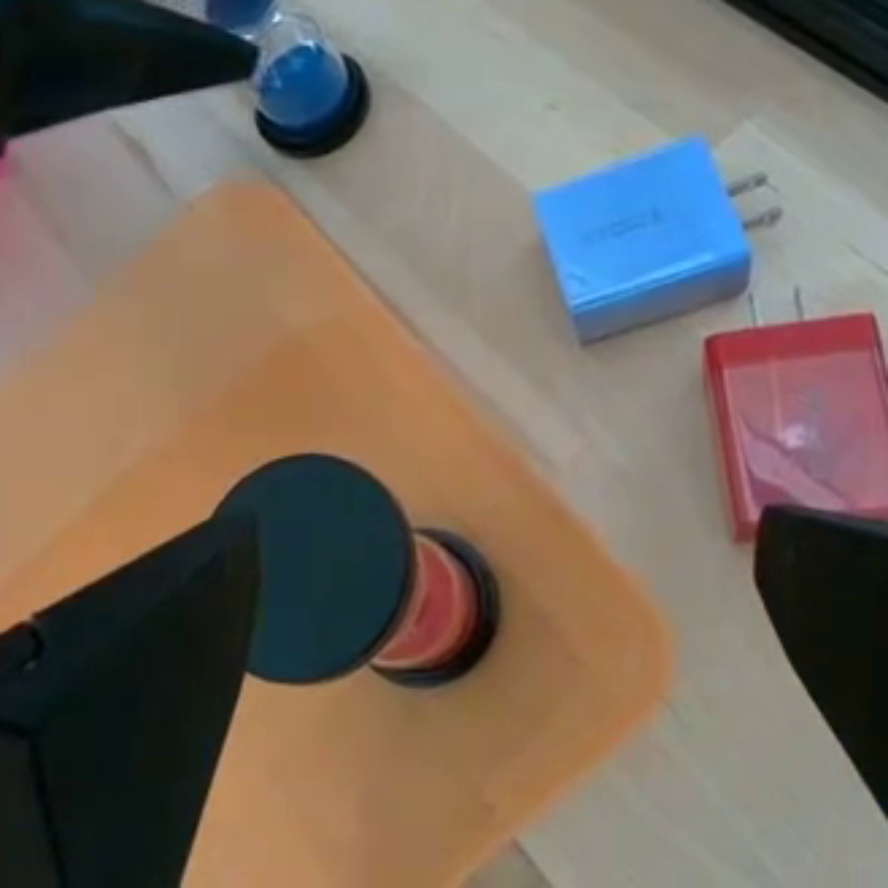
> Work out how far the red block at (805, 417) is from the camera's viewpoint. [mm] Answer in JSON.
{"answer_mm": 233}
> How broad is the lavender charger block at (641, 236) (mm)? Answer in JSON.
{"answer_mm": 55}
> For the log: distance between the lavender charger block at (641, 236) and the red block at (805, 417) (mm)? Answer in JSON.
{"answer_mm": 71}
